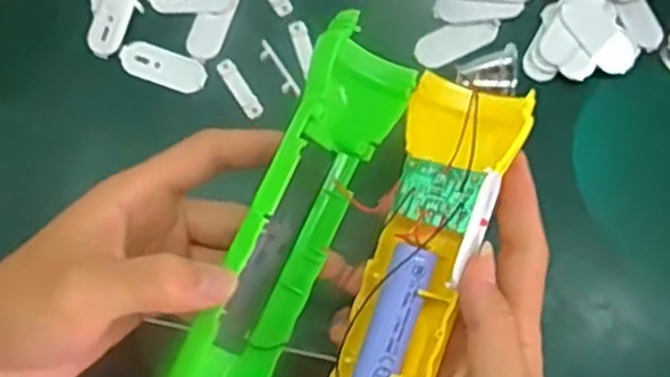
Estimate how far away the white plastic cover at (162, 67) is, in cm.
42.3
